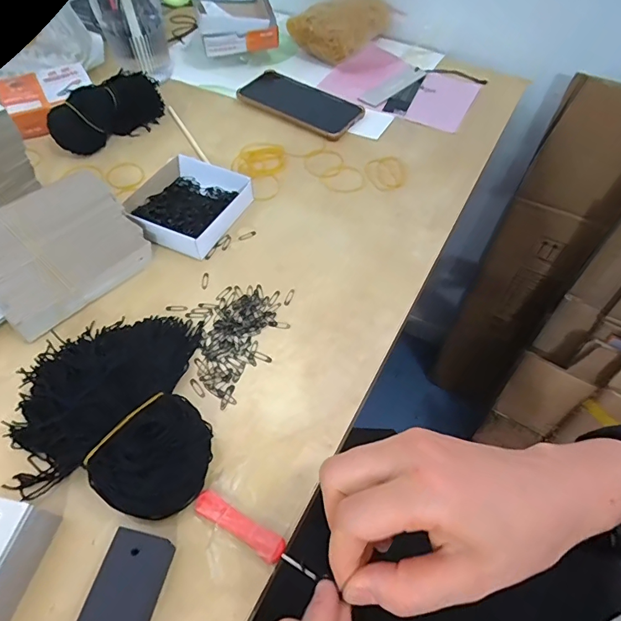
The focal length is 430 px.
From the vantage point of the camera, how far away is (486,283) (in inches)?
36.06

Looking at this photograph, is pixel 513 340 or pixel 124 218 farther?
pixel 513 340

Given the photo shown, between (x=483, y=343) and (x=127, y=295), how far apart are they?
0.80 m

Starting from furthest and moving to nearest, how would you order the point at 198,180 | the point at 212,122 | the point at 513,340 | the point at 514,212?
the point at 513,340 → the point at 514,212 → the point at 212,122 → the point at 198,180

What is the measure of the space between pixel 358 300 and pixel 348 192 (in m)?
0.16

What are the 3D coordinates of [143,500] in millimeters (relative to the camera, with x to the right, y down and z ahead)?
(-103, 117, 265)

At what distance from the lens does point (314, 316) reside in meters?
0.38

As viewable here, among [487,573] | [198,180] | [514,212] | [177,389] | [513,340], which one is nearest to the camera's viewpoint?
[487,573]

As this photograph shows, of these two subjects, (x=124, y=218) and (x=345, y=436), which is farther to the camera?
(x=124, y=218)

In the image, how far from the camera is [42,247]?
1.225 feet

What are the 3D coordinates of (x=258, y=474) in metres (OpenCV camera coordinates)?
(-0.036, 0.114, 0.299)

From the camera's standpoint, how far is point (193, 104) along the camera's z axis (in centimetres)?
60.0

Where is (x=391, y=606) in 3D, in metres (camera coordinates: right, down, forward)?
(0.037, 0.137, 0.198)

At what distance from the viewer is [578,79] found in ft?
2.06

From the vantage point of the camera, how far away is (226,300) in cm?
39.4

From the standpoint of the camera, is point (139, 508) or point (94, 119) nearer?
point (139, 508)

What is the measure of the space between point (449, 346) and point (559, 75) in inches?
22.49

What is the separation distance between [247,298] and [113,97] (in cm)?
33.8

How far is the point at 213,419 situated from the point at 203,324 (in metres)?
0.09

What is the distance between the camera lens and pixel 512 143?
783 mm

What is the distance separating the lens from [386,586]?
7.88 inches

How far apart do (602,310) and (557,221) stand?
0.17 meters

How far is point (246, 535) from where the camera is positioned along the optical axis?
274mm
